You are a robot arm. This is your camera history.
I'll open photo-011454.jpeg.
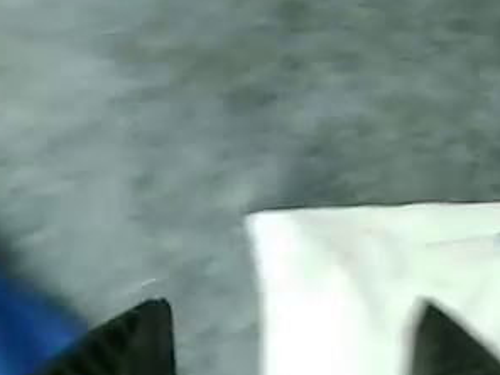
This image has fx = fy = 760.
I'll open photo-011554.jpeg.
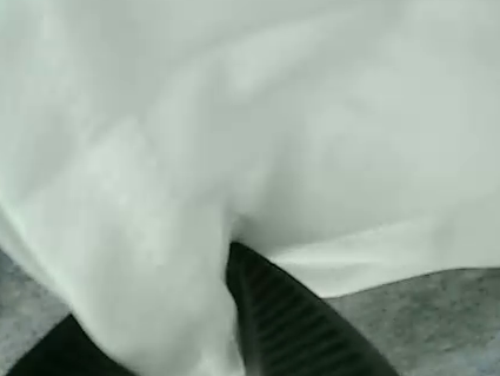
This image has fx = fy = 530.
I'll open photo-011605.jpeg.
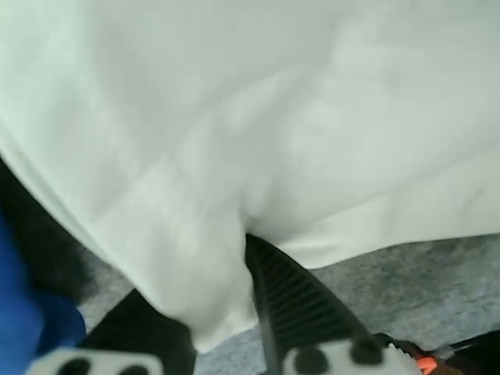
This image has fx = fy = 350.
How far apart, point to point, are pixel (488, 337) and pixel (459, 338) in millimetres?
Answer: About 25 millimetres
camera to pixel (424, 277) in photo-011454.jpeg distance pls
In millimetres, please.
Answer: About 172 millimetres
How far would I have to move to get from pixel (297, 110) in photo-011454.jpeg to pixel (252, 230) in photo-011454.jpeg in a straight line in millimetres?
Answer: About 28 millimetres
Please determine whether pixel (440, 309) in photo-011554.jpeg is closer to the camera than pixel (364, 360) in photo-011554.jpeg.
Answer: No
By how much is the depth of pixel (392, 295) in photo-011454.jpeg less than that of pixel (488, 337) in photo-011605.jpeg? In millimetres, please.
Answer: 64 millimetres
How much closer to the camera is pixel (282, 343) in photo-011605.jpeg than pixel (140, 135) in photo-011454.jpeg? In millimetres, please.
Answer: 48 millimetres
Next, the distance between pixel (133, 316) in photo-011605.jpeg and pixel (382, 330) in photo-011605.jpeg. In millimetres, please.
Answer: About 125 millimetres
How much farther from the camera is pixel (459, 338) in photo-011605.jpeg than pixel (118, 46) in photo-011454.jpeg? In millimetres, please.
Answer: 72 millimetres
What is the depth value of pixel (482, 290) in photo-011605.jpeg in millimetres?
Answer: About 170 millimetres
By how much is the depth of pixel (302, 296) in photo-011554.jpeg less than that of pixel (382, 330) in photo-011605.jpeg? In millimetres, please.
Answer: 35 millimetres
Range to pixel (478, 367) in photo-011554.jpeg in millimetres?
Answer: About 211 millimetres
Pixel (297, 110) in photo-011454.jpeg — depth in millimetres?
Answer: About 162 millimetres
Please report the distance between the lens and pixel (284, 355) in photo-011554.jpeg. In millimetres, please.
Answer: About 130 millimetres
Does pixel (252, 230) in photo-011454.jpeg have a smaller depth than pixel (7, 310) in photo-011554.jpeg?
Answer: No
